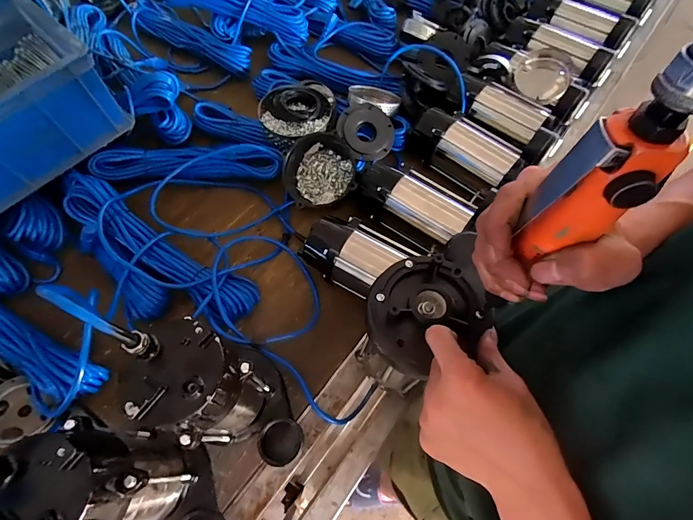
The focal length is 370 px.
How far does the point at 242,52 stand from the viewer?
819 mm

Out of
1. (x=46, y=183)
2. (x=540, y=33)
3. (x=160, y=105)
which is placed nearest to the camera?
(x=46, y=183)

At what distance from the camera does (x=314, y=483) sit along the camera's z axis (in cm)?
117.2

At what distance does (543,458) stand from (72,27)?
1.179 metres

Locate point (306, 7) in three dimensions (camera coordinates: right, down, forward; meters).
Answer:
(-0.101, -0.632, 0.928)

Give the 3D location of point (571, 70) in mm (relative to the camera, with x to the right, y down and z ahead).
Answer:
(460, -387, 760)

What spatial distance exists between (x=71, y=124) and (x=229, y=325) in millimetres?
421

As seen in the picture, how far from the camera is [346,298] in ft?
1.997

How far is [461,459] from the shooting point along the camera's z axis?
0.881ft

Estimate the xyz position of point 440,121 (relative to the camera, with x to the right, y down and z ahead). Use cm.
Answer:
(17.5, -25.9, 69.3)

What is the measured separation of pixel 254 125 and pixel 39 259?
1.434 ft

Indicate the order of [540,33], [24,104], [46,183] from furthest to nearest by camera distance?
1. [540,33]
2. [46,183]
3. [24,104]

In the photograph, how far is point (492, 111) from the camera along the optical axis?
729mm

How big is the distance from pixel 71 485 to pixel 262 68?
807mm

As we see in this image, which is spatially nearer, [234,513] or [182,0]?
[234,513]

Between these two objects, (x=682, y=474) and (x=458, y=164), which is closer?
(x=682, y=474)

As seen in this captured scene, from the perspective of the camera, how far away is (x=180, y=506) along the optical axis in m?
0.441

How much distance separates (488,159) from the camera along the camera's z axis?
0.674m

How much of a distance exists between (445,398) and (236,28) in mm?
955

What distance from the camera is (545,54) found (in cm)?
75.7

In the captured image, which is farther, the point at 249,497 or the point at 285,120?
the point at 285,120

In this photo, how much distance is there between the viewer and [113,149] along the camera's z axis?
0.676 metres

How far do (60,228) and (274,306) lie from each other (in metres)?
0.381
